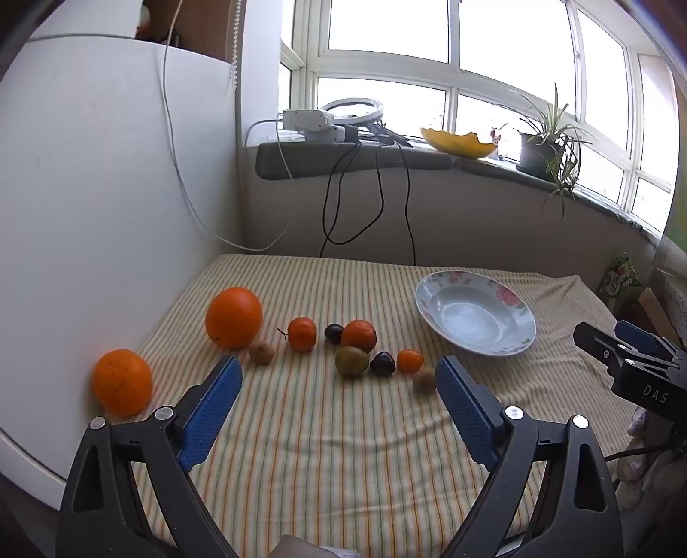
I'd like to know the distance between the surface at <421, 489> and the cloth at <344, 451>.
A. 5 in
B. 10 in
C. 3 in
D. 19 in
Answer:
C
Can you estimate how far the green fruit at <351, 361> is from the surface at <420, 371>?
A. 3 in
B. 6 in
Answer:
A
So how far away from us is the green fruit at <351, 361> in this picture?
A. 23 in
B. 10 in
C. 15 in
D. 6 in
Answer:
B
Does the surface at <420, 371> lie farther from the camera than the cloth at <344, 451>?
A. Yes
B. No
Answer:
A
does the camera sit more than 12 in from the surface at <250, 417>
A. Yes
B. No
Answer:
B
